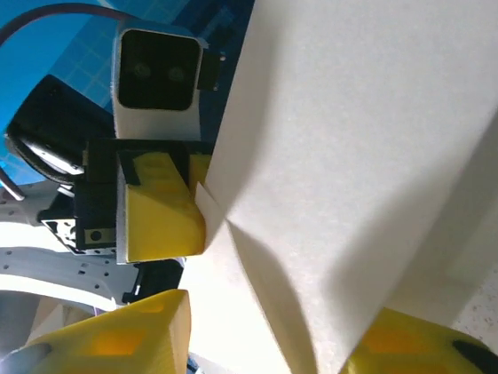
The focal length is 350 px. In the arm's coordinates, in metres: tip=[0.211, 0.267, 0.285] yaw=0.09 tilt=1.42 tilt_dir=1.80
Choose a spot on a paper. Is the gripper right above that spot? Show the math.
Paper: at (376, 71)
Spot straight below the gripper: (266, 318)
Gap right in the image ≈ 0.058 m
Gap up in the image ≈ 0.013 m
Image right, in the arm's axes = (cos(yaw), sin(yaw)) = (cos(0.09), sin(0.09)) = (0.996, 0.090)
Image up, in the arm's axes = (-sin(yaw), cos(yaw)) = (-0.090, 0.996)
Move = gap right * image right + gap up * image up = 0.058 * (0.996, 0.090) + 0.013 * (-0.090, 0.996) = (0.057, 0.018) m
Goal = tip + move = (0.211, 0.267) + (0.057, 0.018) = (0.268, 0.285) m
Distance to move = sqrt(0.057^2 + 0.018^2) = 0.060 m
Lined up (within 0.02 m)? 0.060 >= 0.02, so no
